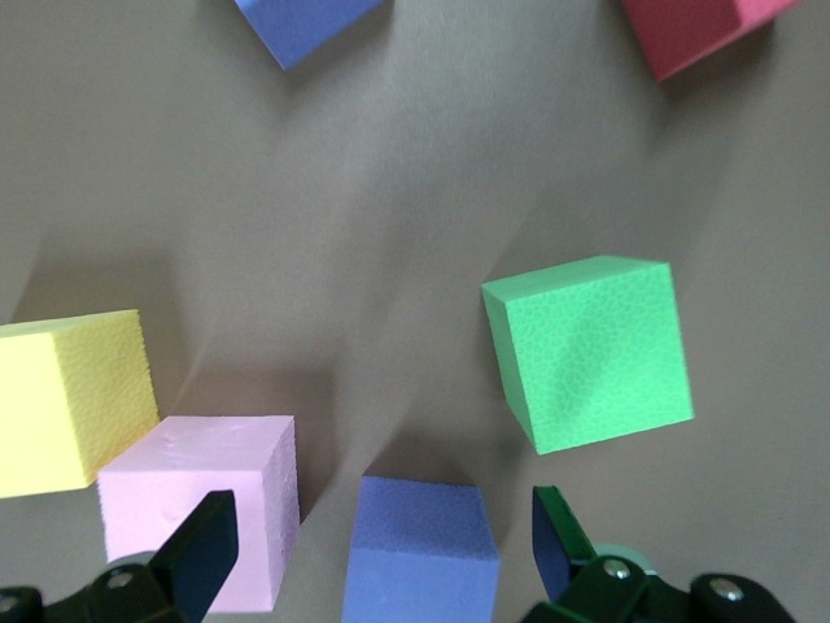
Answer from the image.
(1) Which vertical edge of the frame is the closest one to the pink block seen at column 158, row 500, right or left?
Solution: left
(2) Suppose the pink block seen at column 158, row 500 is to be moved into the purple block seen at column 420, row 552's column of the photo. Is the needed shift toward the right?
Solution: yes
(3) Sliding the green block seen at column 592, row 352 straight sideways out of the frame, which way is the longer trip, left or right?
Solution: left
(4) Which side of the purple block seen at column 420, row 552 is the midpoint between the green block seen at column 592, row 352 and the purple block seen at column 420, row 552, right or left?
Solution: right
